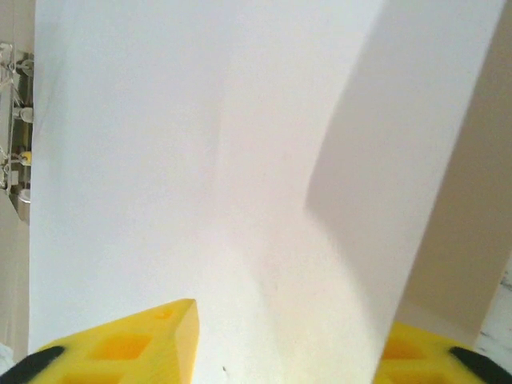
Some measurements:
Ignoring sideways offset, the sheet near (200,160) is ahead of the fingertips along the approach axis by 5.5 centimetres.
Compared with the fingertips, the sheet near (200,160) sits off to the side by 2.4 centimetres left.
